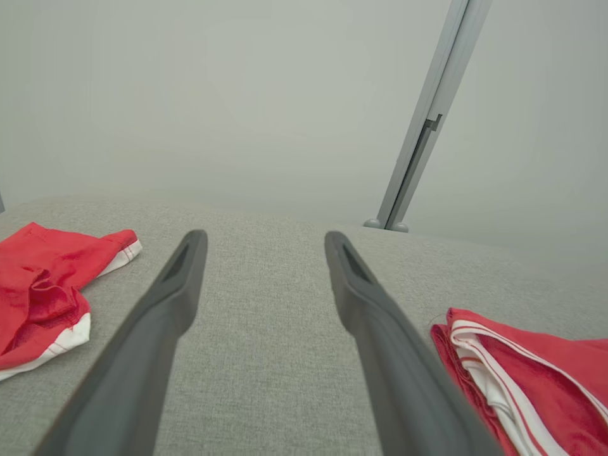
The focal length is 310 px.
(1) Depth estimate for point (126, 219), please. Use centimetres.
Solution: 36.4 cm
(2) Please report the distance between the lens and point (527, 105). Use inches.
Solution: 25.5 in
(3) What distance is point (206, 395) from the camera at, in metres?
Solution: 0.196 m
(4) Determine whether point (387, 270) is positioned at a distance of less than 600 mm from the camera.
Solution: yep
